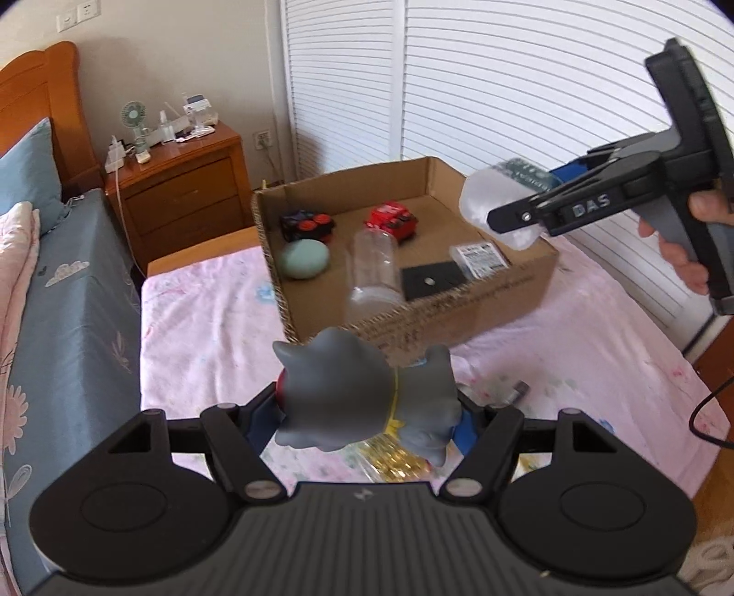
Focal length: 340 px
<question>Please report the distance between the lens and the spot at pixel (577, 101). Use cm. Number only.</question>
<answer>39.2</answer>
<question>Is the spot at pixel (431, 40) set back farther from the camera than the spot at pixel (399, 465)?</question>
<answer>yep</answer>
<question>Report the depth value at the spot at pixel (615, 323). Use cm. Number only.</question>
<answer>31.2</answer>
<question>Guess how far the spot at pixel (579, 394) is from the lens. Use cm. Number only.</question>
<answer>26.2</answer>
<question>At what distance from the camera does the spot at pixel (538, 572) appear? Use cm. Number only.</question>
<answer>3.5</answer>
